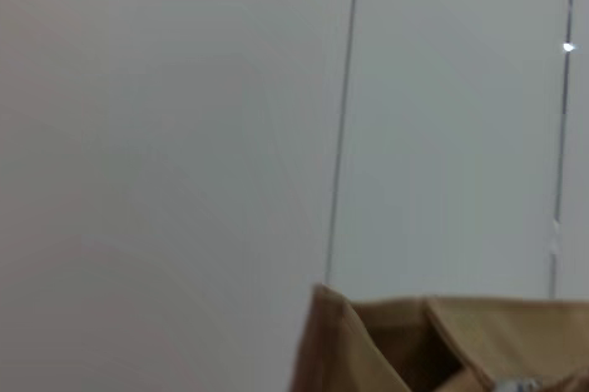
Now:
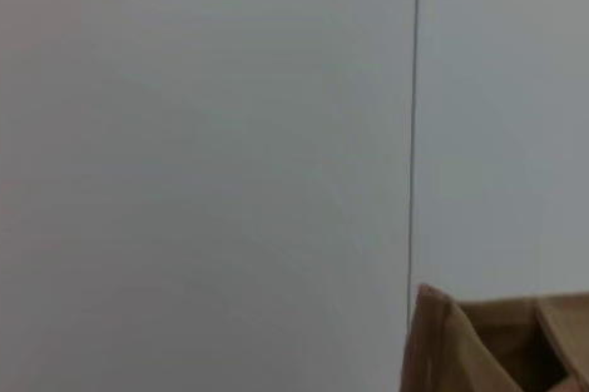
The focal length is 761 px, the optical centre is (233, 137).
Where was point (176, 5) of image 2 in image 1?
[120, 17]
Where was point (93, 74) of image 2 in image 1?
[32, 77]
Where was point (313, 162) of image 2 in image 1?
[247, 180]
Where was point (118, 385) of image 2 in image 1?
[34, 389]
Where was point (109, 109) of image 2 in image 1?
[46, 113]
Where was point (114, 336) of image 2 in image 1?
[34, 339]
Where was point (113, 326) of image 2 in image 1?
[34, 329]
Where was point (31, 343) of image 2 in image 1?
out of view
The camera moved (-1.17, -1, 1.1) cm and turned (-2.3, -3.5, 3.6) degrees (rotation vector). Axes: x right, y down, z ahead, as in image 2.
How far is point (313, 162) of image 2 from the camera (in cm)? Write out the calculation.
In image 1: (247, 180)
Lens distortion: small
Corrected for the turn = (247, 180) rotated by (2.3, 3.5, -3.6) degrees = (295, 147)
Parallax in x = 295 − 313 = -18 px
Pixels from centre = 295 − 233 = 62 px
Depth = (focal length × move right − pixels from centre × move ahead) ÷ parallax = (761 × (-1.17) − 62 × 1.1) ÷ (-18) = (-890.37 − 68.2) ÷ (-18) = -958.57 ÷ (-18) = 53.3 cm
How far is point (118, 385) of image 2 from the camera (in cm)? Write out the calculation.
In image 1: (34, 389)
Lens distortion: small
Corrected for the turn = (34, 389) rotated by (2.3, 3.5, -3.6) degrees = (100, 363)
Parallax in y = 363 − 385 = -22 px
Pixels from centre = 363 − 137 = 226 px
Depth = (focal length × move down − pixels from centre × move ahead) ÷ parallax = (761 × (-1) − 226 × 1.1) ÷ (-22) = (-761 − 248.6) ÷ (-22) = -1009.6 ÷ (-22) = 45.9 cm
